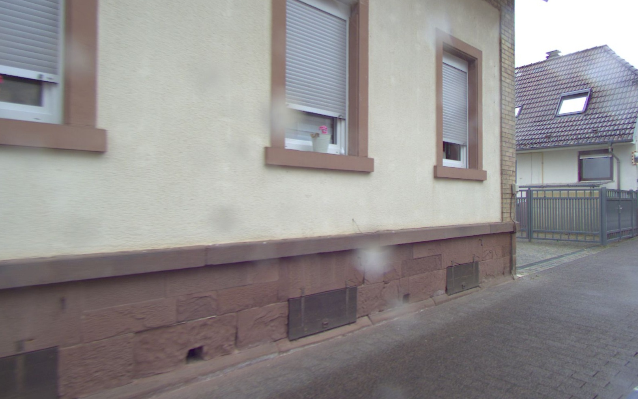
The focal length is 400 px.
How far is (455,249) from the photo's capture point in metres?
5.80

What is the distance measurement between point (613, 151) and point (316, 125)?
1630 centimetres

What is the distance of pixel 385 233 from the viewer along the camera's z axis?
4702mm

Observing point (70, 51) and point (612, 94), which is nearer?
point (70, 51)

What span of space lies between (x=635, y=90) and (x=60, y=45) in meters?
20.3

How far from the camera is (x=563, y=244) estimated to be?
12.0 m

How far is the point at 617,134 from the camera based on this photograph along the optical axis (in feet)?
49.7

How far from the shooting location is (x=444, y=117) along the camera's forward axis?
6.04 meters

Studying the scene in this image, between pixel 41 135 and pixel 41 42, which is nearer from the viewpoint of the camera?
pixel 41 135

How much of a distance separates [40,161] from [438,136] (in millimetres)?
4655

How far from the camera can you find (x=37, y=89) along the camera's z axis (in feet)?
9.15

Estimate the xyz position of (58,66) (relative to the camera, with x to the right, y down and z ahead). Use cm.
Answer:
(-179, -88, 277)

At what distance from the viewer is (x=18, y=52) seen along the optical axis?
2636 mm

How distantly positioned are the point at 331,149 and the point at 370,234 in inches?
40.7

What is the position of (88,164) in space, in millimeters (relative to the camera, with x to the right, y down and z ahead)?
(-1591, -230, 2797)

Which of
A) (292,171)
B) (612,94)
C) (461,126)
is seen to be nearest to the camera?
(292,171)

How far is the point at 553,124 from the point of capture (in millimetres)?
17829

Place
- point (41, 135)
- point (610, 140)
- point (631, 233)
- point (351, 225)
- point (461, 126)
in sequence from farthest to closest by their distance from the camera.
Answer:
point (610, 140), point (631, 233), point (461, 126), point (351, 225), point (41, 135)

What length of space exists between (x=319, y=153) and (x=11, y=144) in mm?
2486

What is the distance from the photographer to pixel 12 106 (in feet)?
8.86

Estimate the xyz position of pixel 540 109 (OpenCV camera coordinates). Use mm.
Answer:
(10644, -4165, 19133)

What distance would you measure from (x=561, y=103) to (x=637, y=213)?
6262 mm

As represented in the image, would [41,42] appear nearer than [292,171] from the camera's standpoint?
Yes
